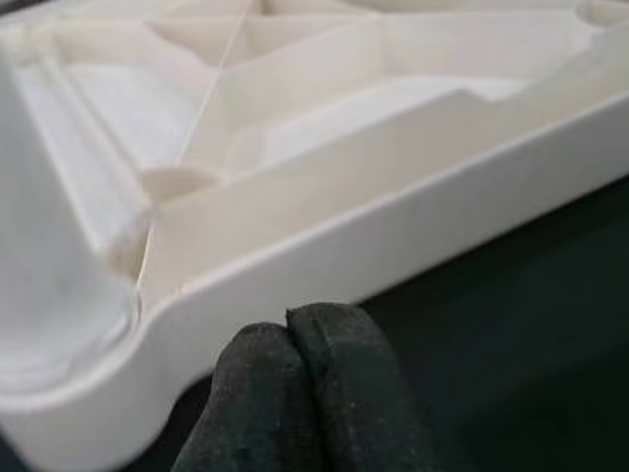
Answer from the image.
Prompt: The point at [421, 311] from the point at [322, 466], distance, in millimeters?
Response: Somewhere around 164 mm.

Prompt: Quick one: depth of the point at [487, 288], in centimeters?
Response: 22.8 cm or so.

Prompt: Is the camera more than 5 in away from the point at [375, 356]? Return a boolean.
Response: False

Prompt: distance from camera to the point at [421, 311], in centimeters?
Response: 22.4 cm or so.

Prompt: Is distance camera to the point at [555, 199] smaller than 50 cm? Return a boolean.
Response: True

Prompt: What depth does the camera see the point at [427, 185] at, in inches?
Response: Maybe 8.4 in.

